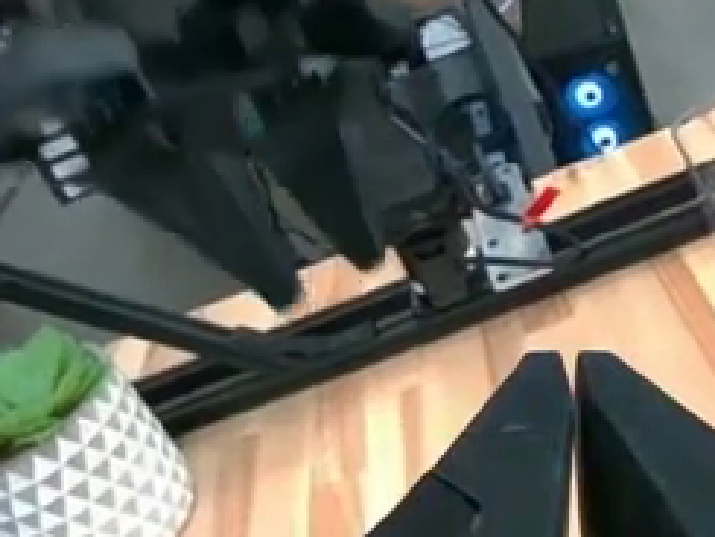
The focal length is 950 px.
Q: What's the camera depth reading for the point at (348,243)?
A: around 0.363 m
Q: The point at (348,243) to the point at (503,182), how far?
A: around 0.507 m
Q: Compute the depth of the point at (494,357) in camera coordinates.
A: around 0.702 m
Q: The point at (339,269) is how far from the camera?
A: around 0.888 m
